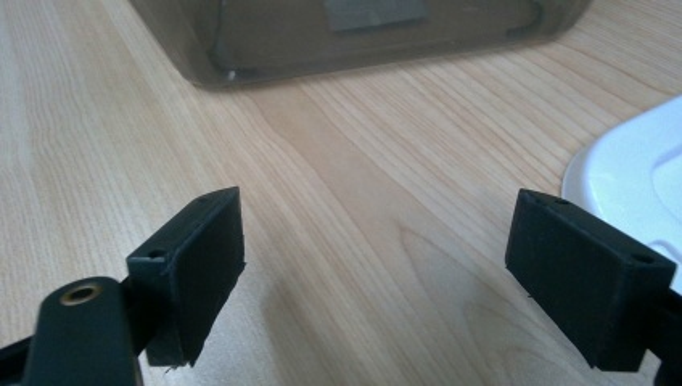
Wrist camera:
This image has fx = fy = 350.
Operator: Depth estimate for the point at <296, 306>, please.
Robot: Approximately 109mm.
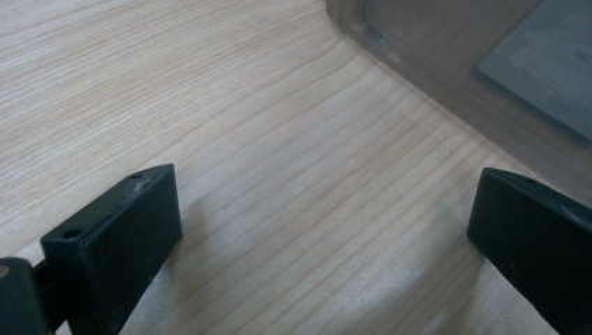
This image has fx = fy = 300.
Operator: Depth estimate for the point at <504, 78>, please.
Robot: Approximately 124mm.
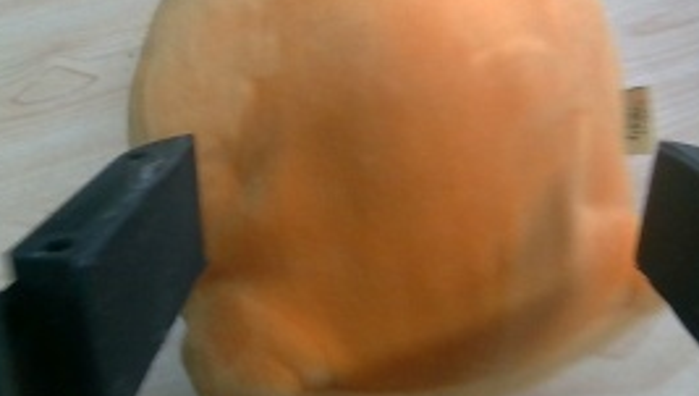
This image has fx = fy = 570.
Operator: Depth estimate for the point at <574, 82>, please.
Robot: Approximately 95mm.
